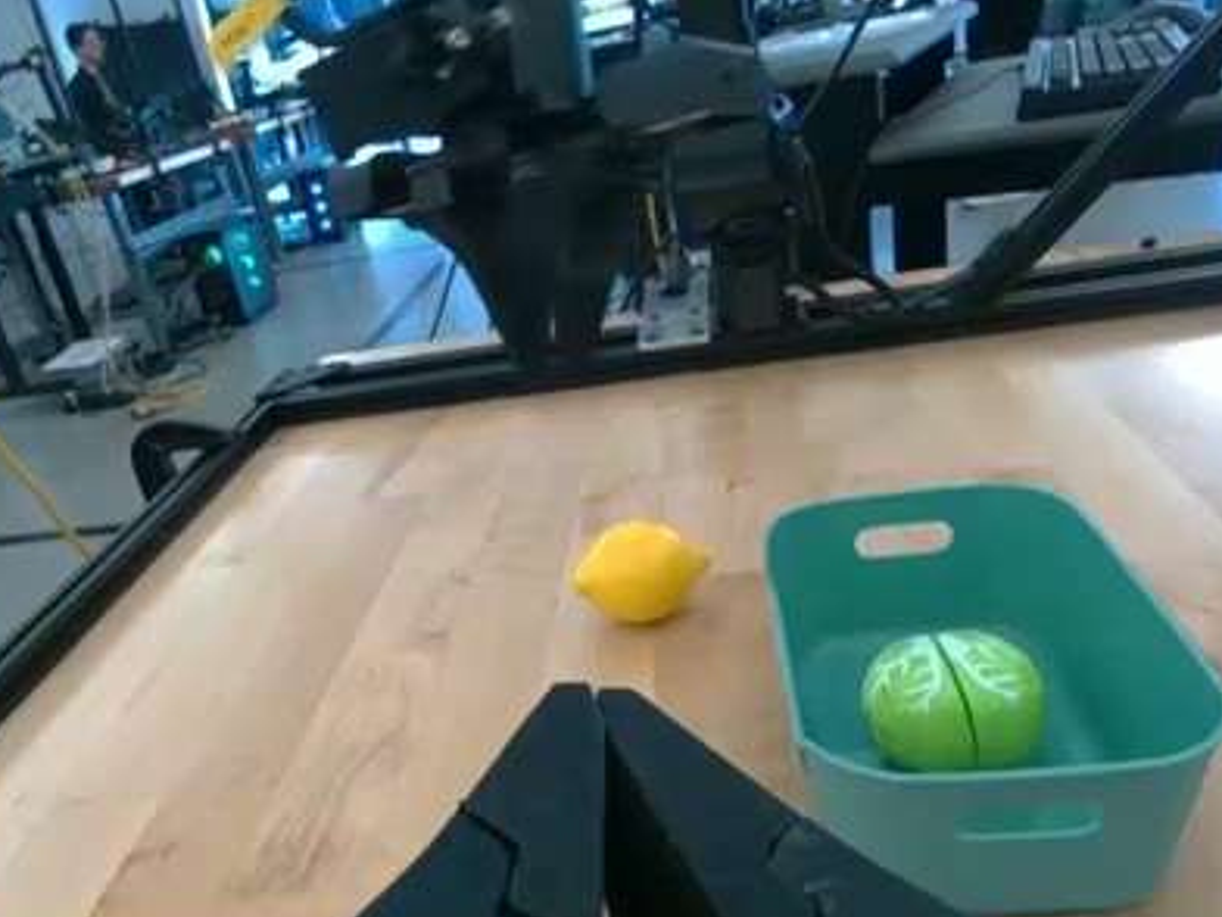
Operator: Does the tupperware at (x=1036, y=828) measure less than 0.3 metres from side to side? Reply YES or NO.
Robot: YES
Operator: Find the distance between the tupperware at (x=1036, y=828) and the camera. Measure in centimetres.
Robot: About 25.7 centimetres
